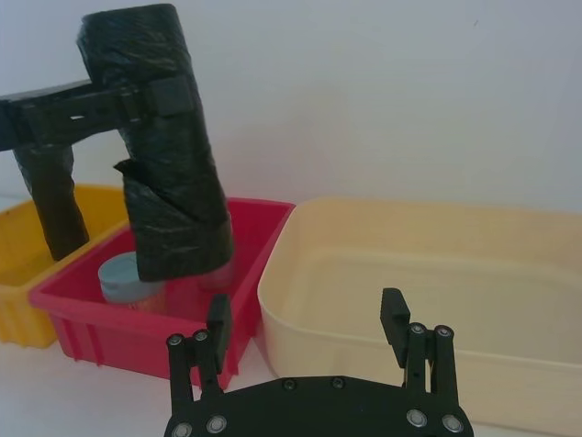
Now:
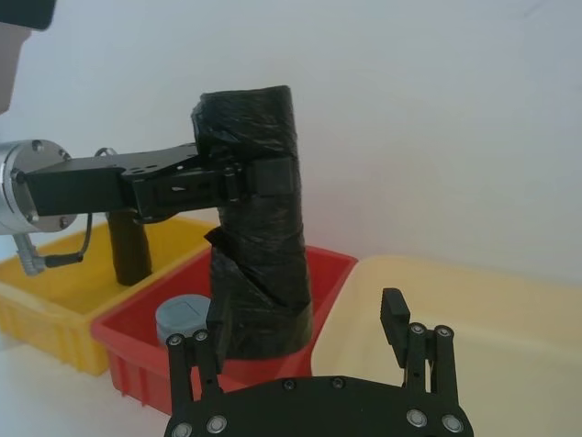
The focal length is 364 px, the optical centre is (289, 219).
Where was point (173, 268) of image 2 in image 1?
[111, 232]
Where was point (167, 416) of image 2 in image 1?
[128, 372]
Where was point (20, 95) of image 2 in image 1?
out of view
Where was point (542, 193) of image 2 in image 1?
[453, 126]
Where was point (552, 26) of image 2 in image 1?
out of view
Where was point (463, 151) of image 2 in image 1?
[382, 93]
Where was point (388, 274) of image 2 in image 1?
[325, 215]
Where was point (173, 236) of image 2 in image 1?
[106, 205]
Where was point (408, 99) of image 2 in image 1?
[328, 44]
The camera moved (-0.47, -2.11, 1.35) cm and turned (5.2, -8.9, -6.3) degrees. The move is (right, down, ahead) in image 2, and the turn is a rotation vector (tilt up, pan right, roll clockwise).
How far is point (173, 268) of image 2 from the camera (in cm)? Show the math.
Match in image 1: (111, 232)
Lens distortion: small
Corrected for the turn = (111, 232) rotated by (-5.2, 8.9, 6.3) degrees = (174, 248)
Parallax in y = 248 − 268 = -20 px
Pixels from centre = 248 − 219 = 29 px
Depth = (focal length × move down − pixels from centre × move ahead) / parallax = (364 × (-2.11) − 29 × 1.35) / (-20) = (-768.04 − 39.15) / (-20) = -807.19 / (-20) = 40.4 cm
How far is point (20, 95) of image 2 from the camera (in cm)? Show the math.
Match in image 1: out of view, so can't triangulate
Depth ≈ 70.7 cm
